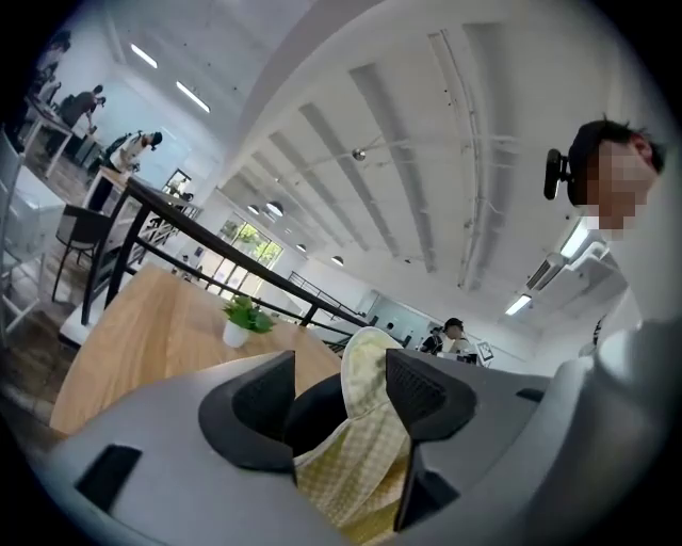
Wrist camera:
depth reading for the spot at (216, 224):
5.54 metres.
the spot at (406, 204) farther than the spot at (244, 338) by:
2.93 metres.
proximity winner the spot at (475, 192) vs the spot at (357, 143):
The spot at (475, 192).
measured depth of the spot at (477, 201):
1.91 metres.
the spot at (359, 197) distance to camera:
4.02 metres.
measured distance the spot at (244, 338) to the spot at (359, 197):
4.23 metres.
